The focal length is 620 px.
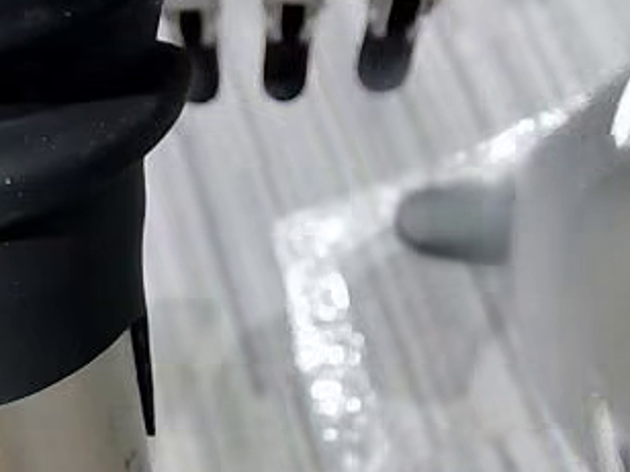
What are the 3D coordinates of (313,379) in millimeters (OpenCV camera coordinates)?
(-3, 129, 594)

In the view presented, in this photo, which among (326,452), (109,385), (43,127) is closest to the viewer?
(43,127)

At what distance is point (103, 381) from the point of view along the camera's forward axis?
0.07 metres

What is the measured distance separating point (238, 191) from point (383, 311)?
0.573 ft

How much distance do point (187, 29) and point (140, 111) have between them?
92 mm

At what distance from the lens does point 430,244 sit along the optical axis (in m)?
0.60

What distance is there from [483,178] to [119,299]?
22.02 inches

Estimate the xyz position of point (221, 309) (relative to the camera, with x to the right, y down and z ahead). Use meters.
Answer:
(-0.089, 0.070, 0.603)

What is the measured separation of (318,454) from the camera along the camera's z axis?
0.59 metres

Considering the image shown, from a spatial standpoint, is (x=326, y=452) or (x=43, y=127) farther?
(x=326, y=452)

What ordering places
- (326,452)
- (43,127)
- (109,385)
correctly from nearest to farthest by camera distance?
1. (43,127)
2. (109,385)
3. (326,452)

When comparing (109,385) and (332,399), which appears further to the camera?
(332,399)

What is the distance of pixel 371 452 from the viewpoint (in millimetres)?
588

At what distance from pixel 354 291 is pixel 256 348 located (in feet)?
0.35

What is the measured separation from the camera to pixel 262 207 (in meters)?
0.61

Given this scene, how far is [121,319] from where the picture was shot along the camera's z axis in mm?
72

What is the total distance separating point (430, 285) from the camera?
59.4cm

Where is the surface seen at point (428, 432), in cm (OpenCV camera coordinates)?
(9.4, 16.6, 58.7)

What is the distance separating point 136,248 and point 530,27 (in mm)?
618

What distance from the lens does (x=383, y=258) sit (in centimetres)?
59.8

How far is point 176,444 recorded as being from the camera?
0.59 meters

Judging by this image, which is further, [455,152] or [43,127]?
[455,152]

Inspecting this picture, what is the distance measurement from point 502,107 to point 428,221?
0.13 metres
